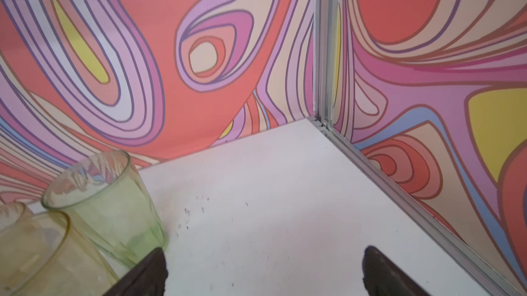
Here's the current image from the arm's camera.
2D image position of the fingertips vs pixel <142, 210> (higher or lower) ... lower
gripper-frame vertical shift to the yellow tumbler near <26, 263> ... down 8 cm
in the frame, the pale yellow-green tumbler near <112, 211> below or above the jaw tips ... above
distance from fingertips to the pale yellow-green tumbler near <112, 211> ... 19 cm
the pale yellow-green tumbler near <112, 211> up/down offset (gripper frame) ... down 7 cm
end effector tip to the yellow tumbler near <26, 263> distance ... 23 cm
